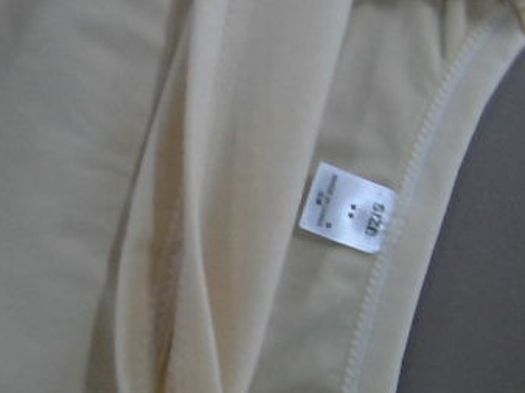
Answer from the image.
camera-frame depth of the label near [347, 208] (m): 0.22
